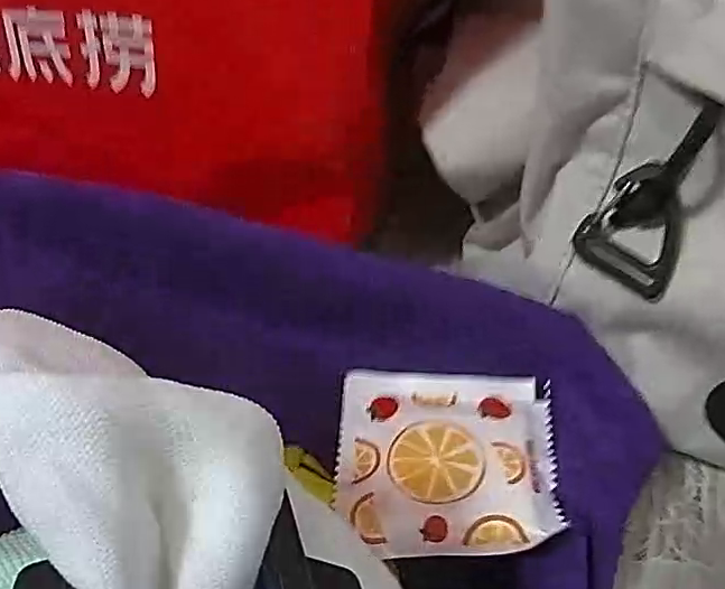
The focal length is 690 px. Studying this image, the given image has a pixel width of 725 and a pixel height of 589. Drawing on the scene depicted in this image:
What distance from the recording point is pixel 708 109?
177 mm

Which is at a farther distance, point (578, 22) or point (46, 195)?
point (46, 195)

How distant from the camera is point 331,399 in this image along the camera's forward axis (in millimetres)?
220

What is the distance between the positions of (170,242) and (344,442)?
9.6cm

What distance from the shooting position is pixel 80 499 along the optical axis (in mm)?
84

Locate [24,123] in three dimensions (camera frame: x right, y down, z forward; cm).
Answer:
(-12.3, -6.6, 23.0)

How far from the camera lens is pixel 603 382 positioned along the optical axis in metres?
0.202

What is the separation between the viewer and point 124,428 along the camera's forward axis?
3.57 inches

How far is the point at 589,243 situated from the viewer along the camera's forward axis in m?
0.206

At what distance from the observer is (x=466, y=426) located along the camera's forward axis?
0.191 metres

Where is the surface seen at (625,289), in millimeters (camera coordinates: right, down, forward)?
(83, -2, 204)

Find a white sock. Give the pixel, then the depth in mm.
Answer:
[128, 466], 88 mm

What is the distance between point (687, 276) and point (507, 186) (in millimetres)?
68

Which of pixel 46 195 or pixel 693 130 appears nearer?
pixel 693 130

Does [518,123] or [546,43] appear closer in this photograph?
[546,43]

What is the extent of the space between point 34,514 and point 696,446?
0.220m

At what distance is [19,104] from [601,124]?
200 millimetres

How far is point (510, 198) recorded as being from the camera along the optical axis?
23.4cm
